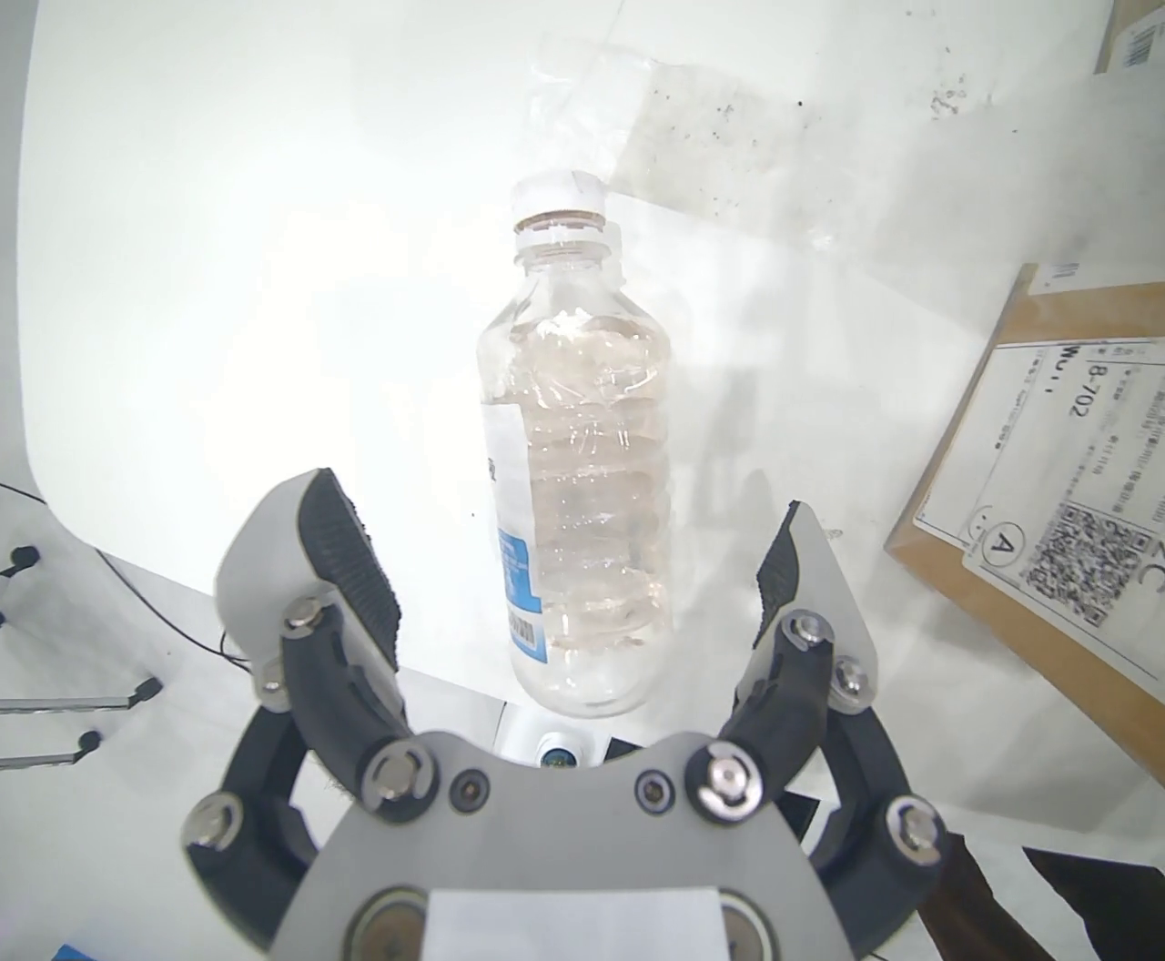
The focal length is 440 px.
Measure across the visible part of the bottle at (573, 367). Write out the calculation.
True size ≈ 17.6 cm
Endpoints: (573, 171), (575, 716)
Size in the image = √((575 − 573)² + (716 − 171)²) = 545 px
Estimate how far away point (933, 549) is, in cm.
15.9
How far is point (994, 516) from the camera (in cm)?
13.7
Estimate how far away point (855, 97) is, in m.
0.14
